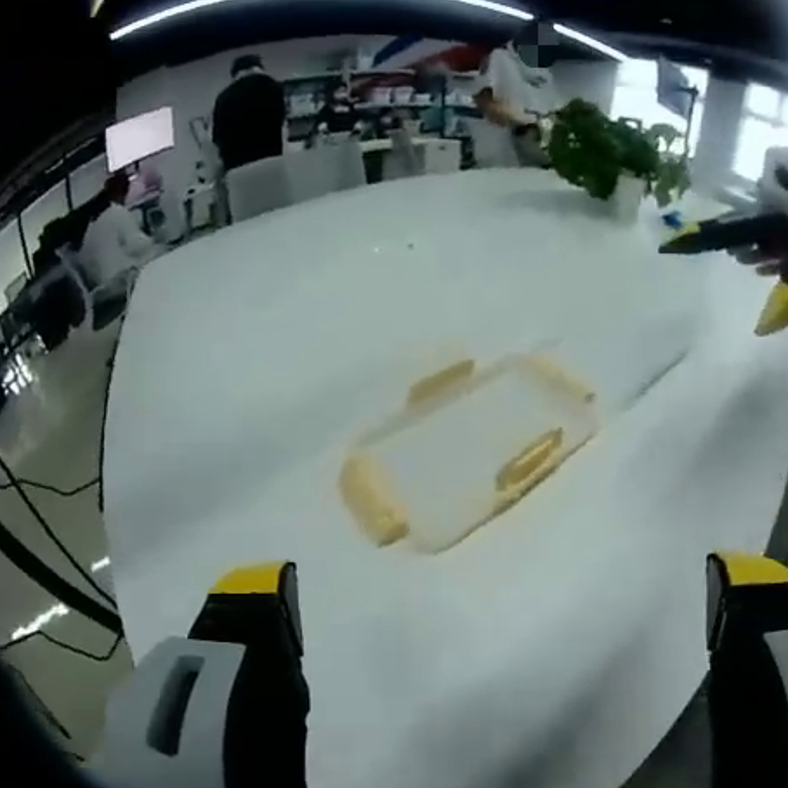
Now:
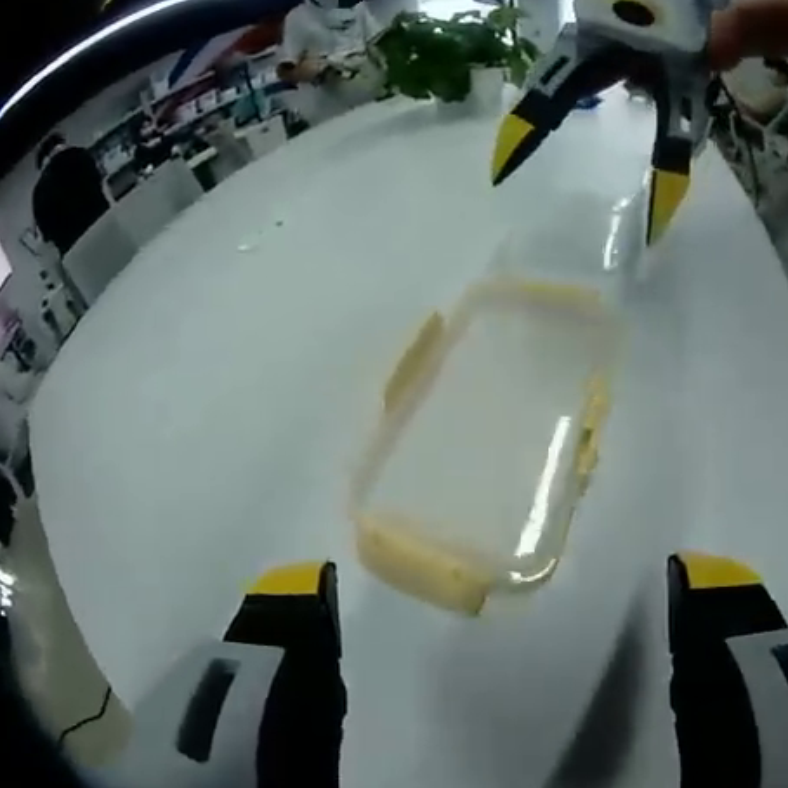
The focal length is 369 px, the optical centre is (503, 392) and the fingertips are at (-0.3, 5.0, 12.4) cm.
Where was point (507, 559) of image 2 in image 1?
[424, 525]
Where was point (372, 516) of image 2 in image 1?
[361, 455]
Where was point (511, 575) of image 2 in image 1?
[422, 535]
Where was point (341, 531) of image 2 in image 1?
[336, 458]
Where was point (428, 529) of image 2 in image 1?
[390, 482]
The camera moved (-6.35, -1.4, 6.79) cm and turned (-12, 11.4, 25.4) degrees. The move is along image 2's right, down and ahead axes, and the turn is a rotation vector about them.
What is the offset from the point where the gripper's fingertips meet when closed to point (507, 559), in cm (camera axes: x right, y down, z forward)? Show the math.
Match in image 1: (424, 525)
Lens distortion: small
With the camera's turn undone = (424, 525) rotated by (12, -11.4, -25.4) degrees = (401, 485)
Parallax in x = 401 - 507 = -106 px
Pixels from centre = 401 - 503 = -102 px
Depth = (focal length * move right - pixels from centre * move ahead) / parallax = (369 * (-6.35) - (-102) * 6.79) / (-106) = (-2343.15 - (-692.58)) / (-106) = -1650.57 / (-106) = 15.6 cm
Right of the camera: about 0.2 cm
Down from the camera: about 7.6 cm
From the fingertips = (right, down, depth) - fingertips = (0.2, 7.6, 15.6) - (-0.3, 5.0, 12.4) = (0.5, 2.6, 3.2) cm
Between the fingers? no
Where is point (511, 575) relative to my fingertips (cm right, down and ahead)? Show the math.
Match in image 1: (422, 535)
Lens distortion: noticeable, but triangulation still works here
With the camera's turn undone = (422, 535) rotated by (12, -11.4, -25.4) degrees = (404, 494)
Parallax in x = 404 - 511 = -107 px
Pixels from centre = 404 - 503 = -99 px
Depth = (focal length * move right - pixels from centre * move ahead) / parallax = (369 * (-6.35) - (-99) * 6.79) / (-107) = (-2343.15 - (-672.21)) / (-107) = -1670.94 / (-107) = 15.6 cm
Right of the camera: about 0.3 cm
Down from the camera: about 8.5 cm
From the fingertips = (right, down, depth) - fingertips = (0.3, 8.5, 15.6) - (-0.3, 5.0, 12.4) = (0.6, 3.5, 3.2) cm
Between the fingers? no
